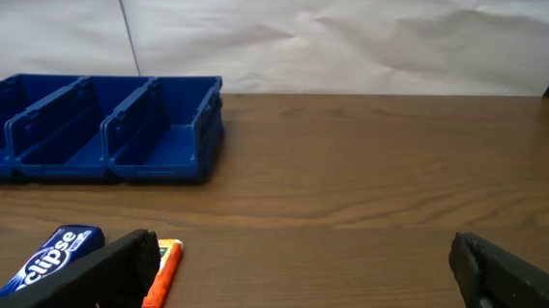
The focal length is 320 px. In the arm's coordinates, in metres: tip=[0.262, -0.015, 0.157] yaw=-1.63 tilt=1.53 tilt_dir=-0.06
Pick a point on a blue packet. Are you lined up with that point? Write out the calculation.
Blue packet: at (53, 256)
Going straight down, the gripper lands: below the image
Gap right in the image ≈ -0.204 m
Gap up in the image ≈ 0.094 m
Image right, in the arm's axes = (cos(yaw), sin(yaw)) = (cos(-1.63), sin(-1.63)) = (-0.059, -0.998)
Image up, in the arm's axes = (-sin(yaw), cos(yaw)) = (0.998, -0.059)
Move = gap right × image right + gap up × image up = -0.204 × (-0.059, -0.998) + 0.094 × (0.998, -0.059) = (0.106, 0.198) m
Goal = tip + move = (0.262, -0.015) + (0.106, 0.198) = (0.368, 0.183) m
Distance to move = √(0.106² + 0.198²) = 0.225 m
Lined up (within 0.02 m)? 0.225 ≥ 0.02, so no
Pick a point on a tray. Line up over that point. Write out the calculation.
Tray: at (110, 142)
Going straight down, the gripper lands: below the image
Gap right in the image ≈ -0.216 m
Gap up in the image ≈ 0.218 m
Image right, in the arm's axes = (cos(yaw), sin(yaw)) = (cos(-1.63), sin(-1.63)) = (-0.059, -0.998)
Image up, in the arm's axes = (-sin(yaw), cos(yaw)) = (0.998, -0.059)
Move = gap right × image right + gap up × image up = -0.216 × (-0.059, -0.998) + 0.218 × (0.998, -0.059) = (0.230, 0.203) m
Goal = tip + move = (0.262, -0.015) + (0.230, 0.203) = (0.492, 0.188) m
Distance to move = √(0.230² + 0.203²) = 0.307 m
Lined up before the move (within 0.02 m)? 0.307 ≥ 0.02, so no
